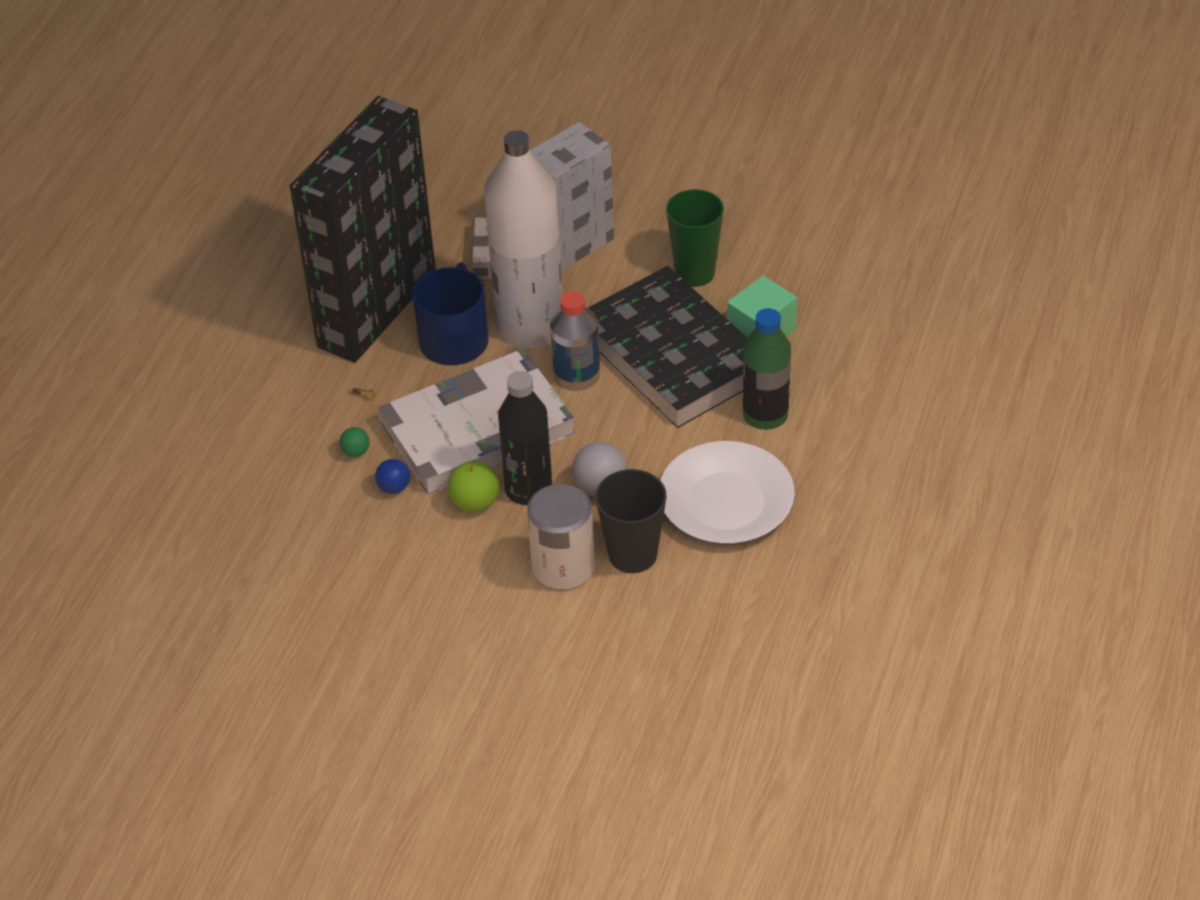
**Question:** Is it the case that the book at pixel (671, 345) is closer to the camera than the spot at pixel (59, 15)?
**Answer:** yes

**Question:** How far back from the lens is the bottle at pixel (523, 244)? Use m. Reply in plain English.
**Answer:** That's 2.93 metres.

**Question:** How far does the camera sit from the box at pixel (580, 190)? Use m. Reply in plain English.
**Answer:** Its depth is about 3.08 metres.

**Question:** How far is the ball at pixel (392, 476) from where the picture was taken? Use m. Reply in plain English.
**Answer:** Estimated at 2.87 metres.

**Question:** quick q: the spot at pixel (919, 213) farther from cam than the spot at pixel (539, 652)?
**Answer:** yes

**Question:** From where this photo was taken, how far away is the spot at pixel (550, 398)? Use m. Reply in plain English.
**Answer:** The camera is 2.96 metres from the spot at pixel (550, 398).

